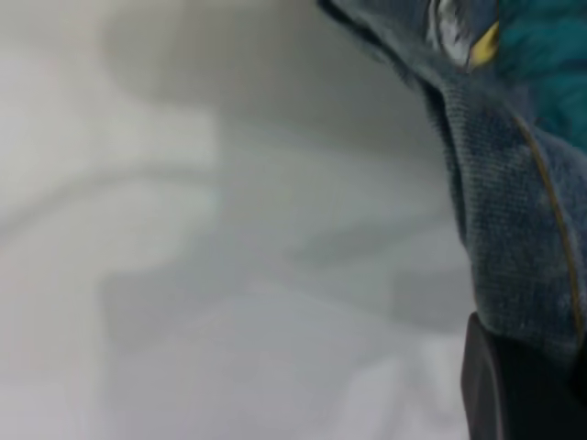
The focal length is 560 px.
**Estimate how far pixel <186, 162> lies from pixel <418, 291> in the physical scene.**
10cm

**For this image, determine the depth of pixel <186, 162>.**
20cm

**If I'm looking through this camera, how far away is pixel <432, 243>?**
22cm

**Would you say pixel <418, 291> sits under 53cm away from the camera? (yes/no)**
Yes

